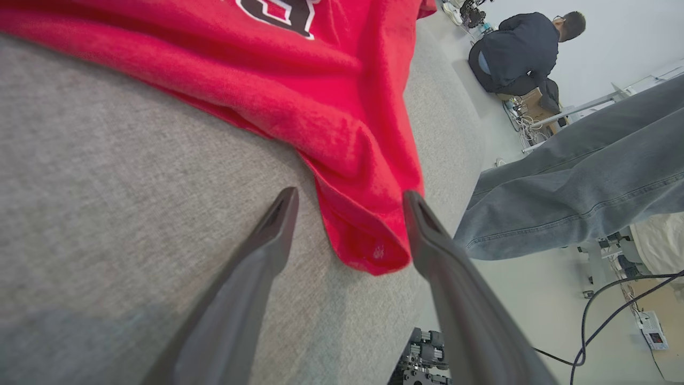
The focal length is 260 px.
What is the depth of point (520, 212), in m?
0.53
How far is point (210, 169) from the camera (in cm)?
9.0
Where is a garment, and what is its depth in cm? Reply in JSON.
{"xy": [599, 179], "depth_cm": 44.4}
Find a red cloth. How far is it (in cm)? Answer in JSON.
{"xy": [186, 41], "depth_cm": 9.2}
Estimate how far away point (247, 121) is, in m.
0.10
